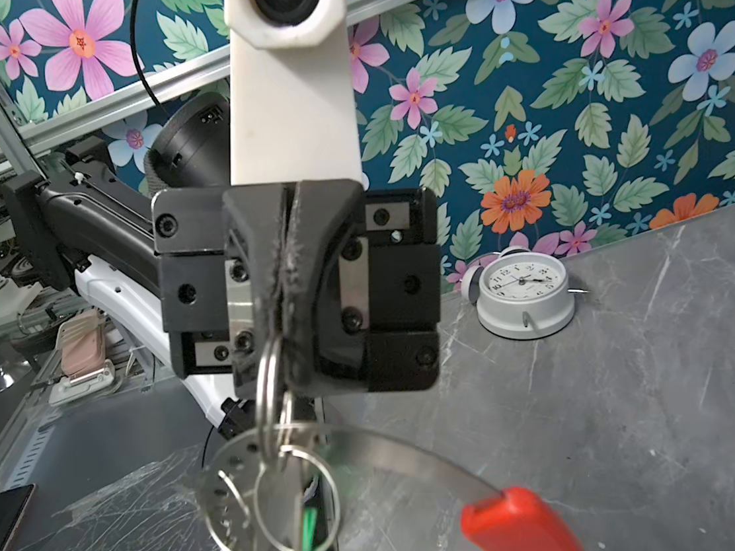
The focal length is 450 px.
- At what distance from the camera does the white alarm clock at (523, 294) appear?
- 59.7 centimeters
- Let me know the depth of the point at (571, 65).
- 66.0 centimeters
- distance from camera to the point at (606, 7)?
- 63.5 centimeters
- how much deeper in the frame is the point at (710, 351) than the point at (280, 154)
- 36.2 centimeters
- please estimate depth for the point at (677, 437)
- 45.3 centimeters
